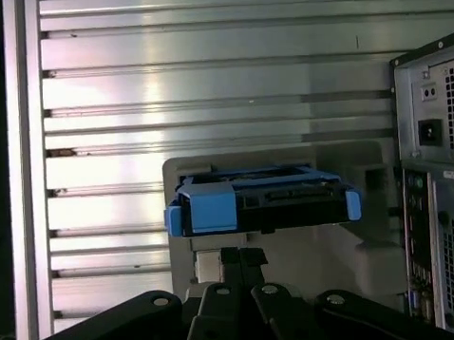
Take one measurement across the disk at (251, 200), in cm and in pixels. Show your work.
Physical size: about 11.1 cm
Edges: (166, 208), (358, 190)
Size in the image = sqrt((358 - 166)^2 + (208 - 190)^2) = 193 px
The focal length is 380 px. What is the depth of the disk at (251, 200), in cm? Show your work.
Depth = focal length * physical size / size in the image = 380 * 11.1 / 193 = 21.9 cm
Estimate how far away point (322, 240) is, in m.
0.369
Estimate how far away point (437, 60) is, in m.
0.323
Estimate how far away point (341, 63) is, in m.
0.385
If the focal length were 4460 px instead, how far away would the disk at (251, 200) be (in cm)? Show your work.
Depth = focal length * physical size / size in the image = 4460 * 11.1 / 193 = 256.5 cm
